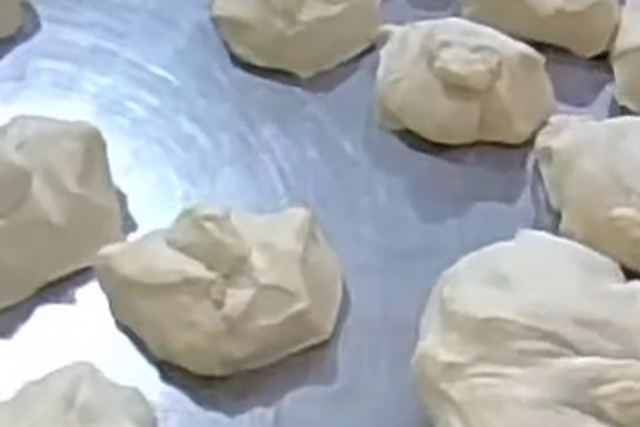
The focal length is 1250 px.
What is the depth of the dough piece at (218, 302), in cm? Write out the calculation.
Edge pixels: (99, 287), (344, 287)
Real size: about 13.0 cm
Size in pixels = 344 - 99 = 245 px
Distance from the camera = focal length * real size / size in pixels = 1250 * 13.0 / 245 = 66.3 cm
